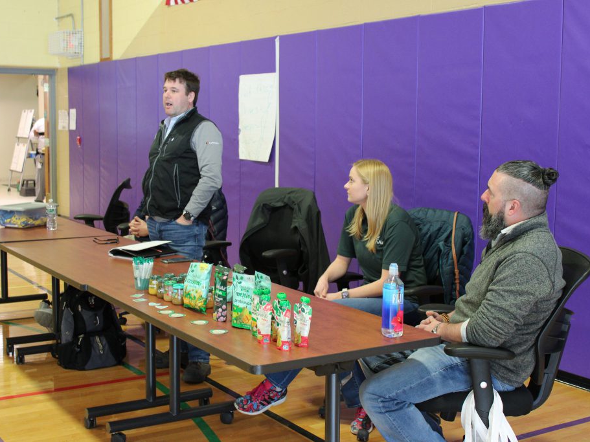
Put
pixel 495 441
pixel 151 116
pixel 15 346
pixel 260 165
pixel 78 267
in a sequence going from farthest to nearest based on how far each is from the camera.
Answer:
pixel 151 116 → pixel 260 165 → pixel 15 346 → pixel 78 267 → pixel 495 441

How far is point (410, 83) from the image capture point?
4.85 meters

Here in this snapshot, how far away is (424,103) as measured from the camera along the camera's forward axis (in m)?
4.75

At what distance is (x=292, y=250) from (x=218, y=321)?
5.04 ft

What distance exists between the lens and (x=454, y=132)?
456 centimetres

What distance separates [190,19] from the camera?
25.2ft

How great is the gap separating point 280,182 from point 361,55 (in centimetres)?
131

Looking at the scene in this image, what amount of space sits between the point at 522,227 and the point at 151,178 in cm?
235

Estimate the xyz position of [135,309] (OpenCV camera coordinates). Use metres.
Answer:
(-0.61, 0.34, 2.91)

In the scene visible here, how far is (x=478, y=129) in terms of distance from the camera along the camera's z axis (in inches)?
174

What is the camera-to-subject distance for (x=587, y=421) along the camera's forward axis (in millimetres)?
3649

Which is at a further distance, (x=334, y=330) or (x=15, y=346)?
(x=15, y=346)

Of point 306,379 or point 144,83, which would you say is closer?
point 306,379

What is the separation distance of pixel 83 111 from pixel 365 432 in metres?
7.64

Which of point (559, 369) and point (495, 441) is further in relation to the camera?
point (559, 369)

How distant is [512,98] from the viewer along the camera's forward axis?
4.26 metres

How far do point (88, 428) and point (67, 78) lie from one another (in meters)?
7.97

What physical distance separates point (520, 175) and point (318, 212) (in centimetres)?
178

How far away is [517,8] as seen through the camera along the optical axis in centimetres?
419

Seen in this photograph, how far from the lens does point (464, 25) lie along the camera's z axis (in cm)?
448

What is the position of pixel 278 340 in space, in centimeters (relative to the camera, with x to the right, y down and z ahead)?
(-5, 38, 242)

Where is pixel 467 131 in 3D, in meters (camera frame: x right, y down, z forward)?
(1.01, -0.53, 4.49)

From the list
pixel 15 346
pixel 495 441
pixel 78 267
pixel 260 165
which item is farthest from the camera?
pixel 260 165
